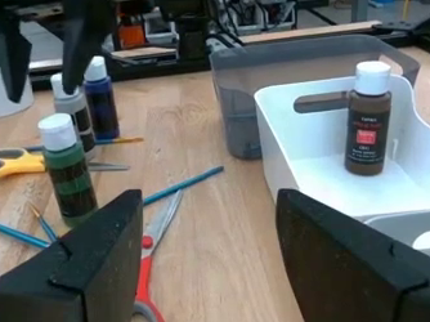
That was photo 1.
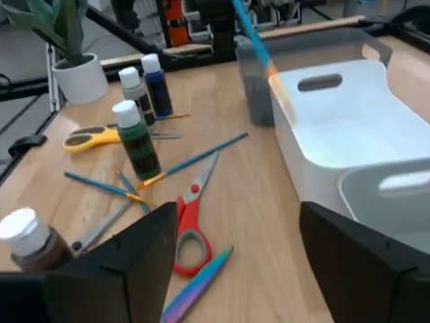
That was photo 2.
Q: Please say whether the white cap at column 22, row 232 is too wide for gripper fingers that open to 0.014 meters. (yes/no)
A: yes
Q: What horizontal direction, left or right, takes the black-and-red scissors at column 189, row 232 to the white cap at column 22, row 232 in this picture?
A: left
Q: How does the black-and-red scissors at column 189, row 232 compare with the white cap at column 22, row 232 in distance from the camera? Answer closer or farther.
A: farther
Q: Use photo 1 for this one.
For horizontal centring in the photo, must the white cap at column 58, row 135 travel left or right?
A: right
